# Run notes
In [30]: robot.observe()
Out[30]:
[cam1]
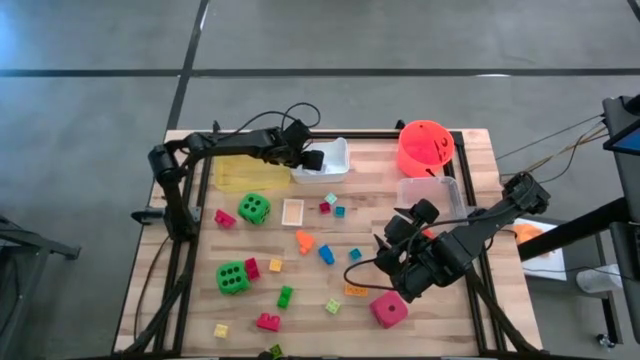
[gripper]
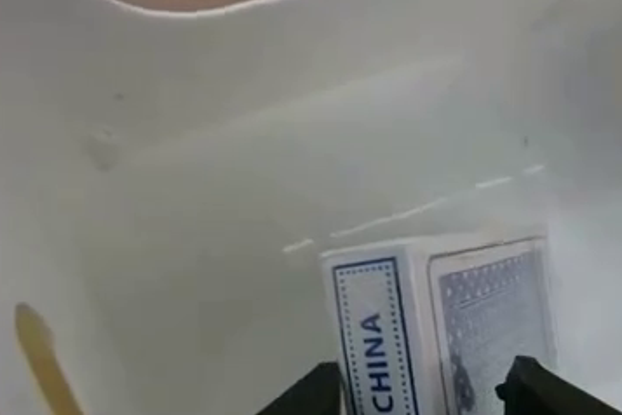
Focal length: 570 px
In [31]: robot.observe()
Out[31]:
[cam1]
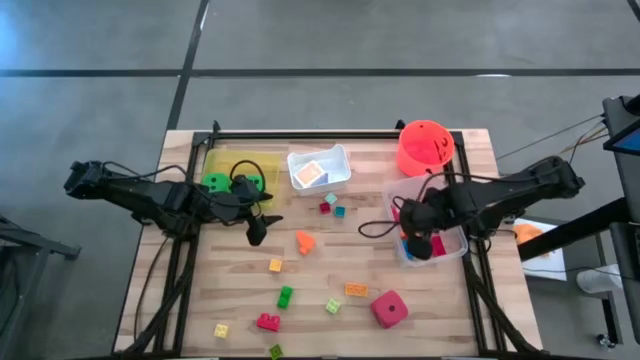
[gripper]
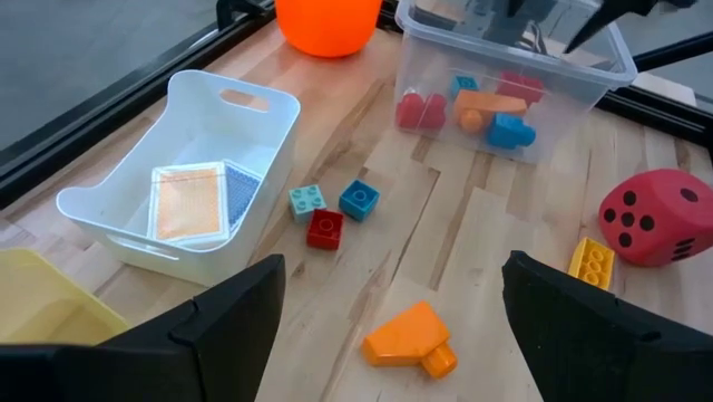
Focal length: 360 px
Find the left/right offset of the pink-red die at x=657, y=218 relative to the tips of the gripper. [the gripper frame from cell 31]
right: 29.4 centimeters
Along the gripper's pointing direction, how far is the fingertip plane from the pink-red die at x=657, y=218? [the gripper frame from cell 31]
24.2 centimeters
